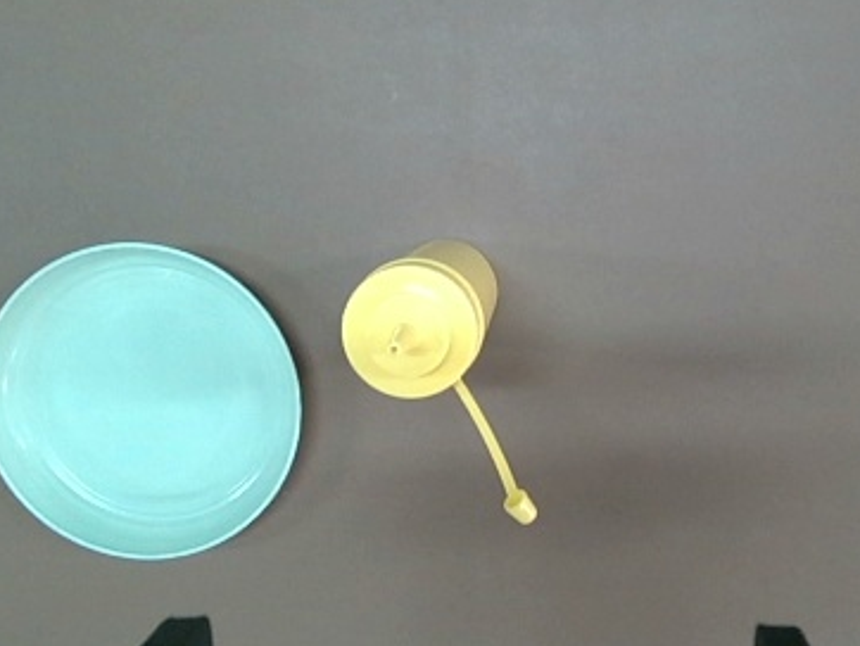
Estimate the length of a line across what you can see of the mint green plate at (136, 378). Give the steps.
Physical span: about 19.6 cm
Edges: (140, 243), (140, 556)
Span in the image = 556 - 243 = 313 px
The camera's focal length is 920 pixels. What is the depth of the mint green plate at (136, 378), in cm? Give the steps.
Distance from the camera = focal length * physical span / span in the image = 920 * 19.6 / 313 = 57.6 cm
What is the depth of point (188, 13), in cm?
55.5
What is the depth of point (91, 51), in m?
0.56
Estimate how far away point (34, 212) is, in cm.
57.0
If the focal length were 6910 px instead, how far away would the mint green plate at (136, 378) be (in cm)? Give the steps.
Distance from the camera = focal length * physical span / span in the image = 6910 * 19.6 / 313 = 432.7 cm
